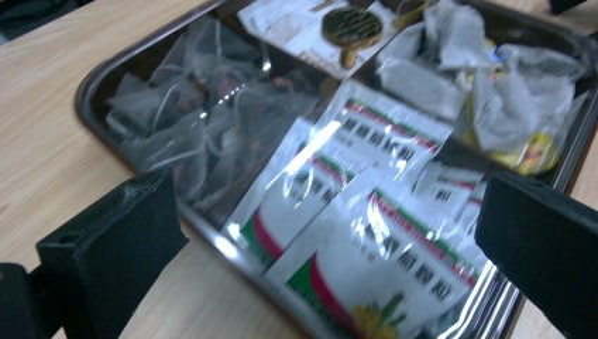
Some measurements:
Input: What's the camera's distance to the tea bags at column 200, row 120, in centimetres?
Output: 18.4 centimetres.
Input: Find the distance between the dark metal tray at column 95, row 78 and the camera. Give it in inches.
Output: 7.4 inches.
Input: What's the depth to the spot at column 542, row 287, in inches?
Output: 2.7 inches.
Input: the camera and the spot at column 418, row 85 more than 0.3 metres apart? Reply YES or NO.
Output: NO.
